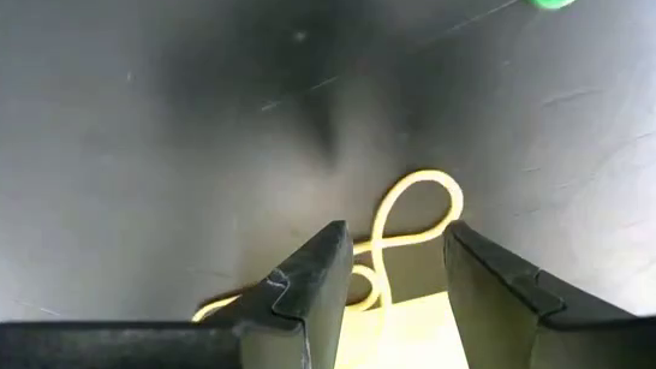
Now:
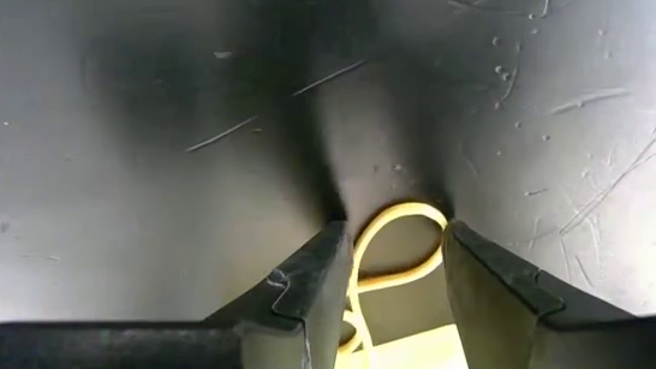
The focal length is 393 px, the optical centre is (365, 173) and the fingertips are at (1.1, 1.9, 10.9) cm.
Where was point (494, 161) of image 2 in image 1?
[494, 142]
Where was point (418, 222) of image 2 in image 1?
[433, 187]
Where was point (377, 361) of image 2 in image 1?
[395, 318]
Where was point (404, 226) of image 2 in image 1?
[421, 191]
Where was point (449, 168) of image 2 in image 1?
[458, 144]
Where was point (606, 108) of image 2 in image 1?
[586, 103]
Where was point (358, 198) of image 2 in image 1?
[381, 165]
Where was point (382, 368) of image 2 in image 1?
[400, 326]
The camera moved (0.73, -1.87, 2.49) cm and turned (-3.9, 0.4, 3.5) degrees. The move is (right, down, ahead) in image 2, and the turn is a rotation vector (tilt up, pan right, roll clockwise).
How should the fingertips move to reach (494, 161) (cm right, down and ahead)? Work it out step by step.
Match in image 1: (494, 142)
Lens distortion: small
Without the rotation = (494, 142) rotated by (3.9, -0.4, -3.5) degrees = (489, 107)
Shift in y = 107 - 161 = -54 px
Pixels from centre = 107 - 173 = -66 px
Depth = (focal length * move down - pixels from centre * move ahead) / shift = (393 * (-1.87) - (-66) * 2.49) / (-54) = (-734.91 - (-164.34)) / (-54) = -570.57 / (-54) = 10.6 cm
Right of the camera = (x - centre x) * depth / focal length = (494 - 365) * 10.6 / 393 = 3.5 cm
Down from the camera = (y - centre y) * depth / focal length = (161 - 173) * 10.6 / 393 = -0.3 cm
From the fingertips = (right, down, depth) - fingertips = (3.5, -0.3, 10.6) - (1.1, 1.9, 10.9) = (2.4, -2.2, -0.3) cm
Between the fingers? no
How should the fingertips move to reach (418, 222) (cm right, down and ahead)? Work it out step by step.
Match in image 1: (433, 187)
Lens distortion: small
Without the rotation = (433, 187) rotated by (3.9, -0.4, -3.5) degrees = (430, 156)
Shift in y = 156 - 222 = -66 px
Pixels from centre = 156 - 173 = -17 px
Depth = (focal length * move down - pixels from centre * move ahead) / shift = (393 * (-1.87) - (-17) * 2.49) / (-66) = (-734.91 - (-42.33)) / (-66) = -692.58 / (-66) = 10.5 cm
Right of the camera = (x - centre x) * depth / focal length = (418 - 365) * 10.5 / 393 = 1.4 cm
Down from the camera = (y - centre y) * depth / focal length = (222 - 173) * 10.5 / 393 = 1.3 cm
From the fingertips = (right, down, depth) - fingertips = (1.4, 1.3, 10.5) - (1.1, 1.9, 10.9) = (0.3, -0.6, -0.4) cm
Between the fingers? yes
